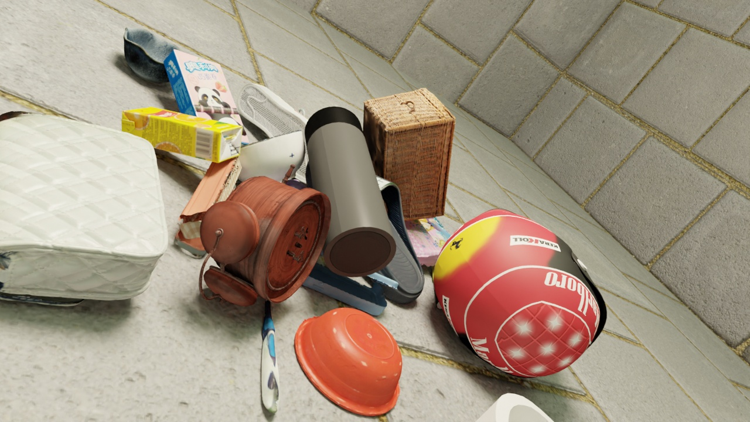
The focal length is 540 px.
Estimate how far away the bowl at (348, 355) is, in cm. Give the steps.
Opposite edges: (298, 361), (402, 361)
True size ≈ 10.9 cm
Size in pixels = 402 - 298 = 104 px
Distance from the camera = focal length × true size / size in pixels = 540 × 10.9 / 104 = 56.6 cm
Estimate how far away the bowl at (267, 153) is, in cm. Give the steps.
Opposite edges: (240, 168), (305, 152)
True size ≈ 9.3 cm
Size in pixels = √((305 - 240)² + (168 - 152)²) = 67 px
Distance from the camera = focal length × true size / size in pixels = 540 × 9.3 / 67 = 75.0 cm
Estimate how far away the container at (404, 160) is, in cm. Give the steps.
Opposite edges: (411, 91), (411, 219)
True size ≈ 20.8 cm
Size in pixels = 219 - 91 = 128 px
Distance from the camera = focal length × true size / size in pixels = 540 × 20.8 / 128 = 87.8 cm
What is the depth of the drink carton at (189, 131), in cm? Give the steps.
Opposite edges: (121, 121), (240, 147)
True size ≈ 15.2 cm
Size in pixels = √((240 - 121)² + (147 - 121)²) = 122 px
Distance from the camera = focal length × true size / size in pixels = 540 × 15.2 / 122 = 67.3 cm
